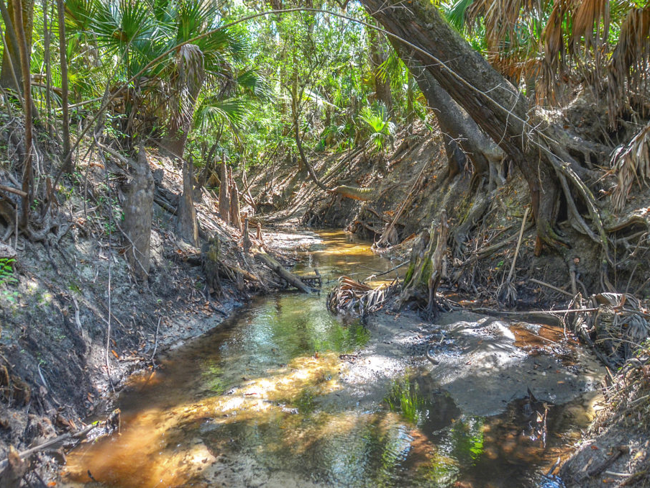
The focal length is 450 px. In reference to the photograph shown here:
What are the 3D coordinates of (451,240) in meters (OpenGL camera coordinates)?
(2.43, 0.07, -8.65)

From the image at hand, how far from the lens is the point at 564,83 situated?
5.52 m

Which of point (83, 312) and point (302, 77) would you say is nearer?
point (83, 312)

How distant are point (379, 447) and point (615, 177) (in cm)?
524

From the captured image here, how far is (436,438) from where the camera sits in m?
3.48

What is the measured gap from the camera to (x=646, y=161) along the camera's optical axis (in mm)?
5706

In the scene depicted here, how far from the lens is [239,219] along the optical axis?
9.88m

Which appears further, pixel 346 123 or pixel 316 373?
pixel 346 123

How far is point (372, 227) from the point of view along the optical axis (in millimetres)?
13769

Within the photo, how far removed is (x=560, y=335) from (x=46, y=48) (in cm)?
650

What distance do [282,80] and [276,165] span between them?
8.25 meters

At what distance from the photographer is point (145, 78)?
6.98 meters

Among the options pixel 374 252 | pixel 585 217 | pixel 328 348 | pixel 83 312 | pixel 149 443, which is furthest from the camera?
pixel 374 252

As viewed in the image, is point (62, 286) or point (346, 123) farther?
point (346, 123)

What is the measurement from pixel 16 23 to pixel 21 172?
5.60 ft

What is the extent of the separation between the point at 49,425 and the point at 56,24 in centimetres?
581

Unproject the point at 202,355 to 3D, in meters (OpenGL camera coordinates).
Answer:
(-1.41, -1.28, -5.22)

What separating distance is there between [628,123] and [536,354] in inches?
163

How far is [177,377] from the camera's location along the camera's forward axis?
4.62m

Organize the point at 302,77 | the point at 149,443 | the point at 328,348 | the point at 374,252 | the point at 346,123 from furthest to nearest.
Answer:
1. the point at 346,123
2. the point at 302,77
3. the point at 374,252
4. the point at 328,348
5. the point at 149,443

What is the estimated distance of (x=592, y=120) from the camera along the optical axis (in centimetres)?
730

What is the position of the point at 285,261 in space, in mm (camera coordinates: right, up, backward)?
(-860, -381, -9761)

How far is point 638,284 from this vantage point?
215 inches
